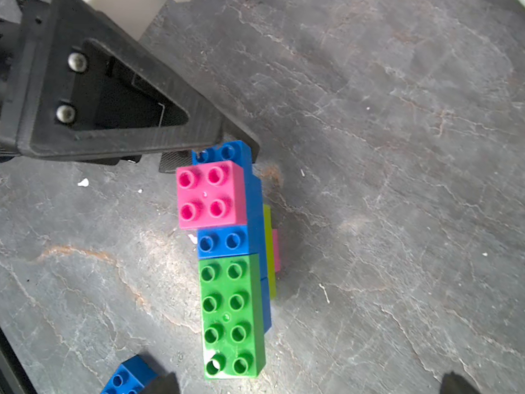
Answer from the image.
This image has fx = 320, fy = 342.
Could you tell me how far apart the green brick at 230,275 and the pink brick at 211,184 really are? Approximately 50 millimetres
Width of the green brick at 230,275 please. Approximately 34 millimetres
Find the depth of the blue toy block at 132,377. Approximately 248 millimetres
